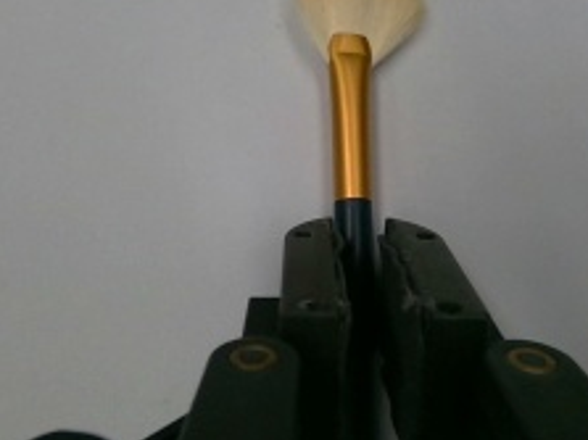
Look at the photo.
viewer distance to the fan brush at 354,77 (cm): 10.9
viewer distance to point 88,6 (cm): 12.8
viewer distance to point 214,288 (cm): 11.1
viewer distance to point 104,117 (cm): 12.1
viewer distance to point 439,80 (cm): 12.1
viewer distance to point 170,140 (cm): 11.9
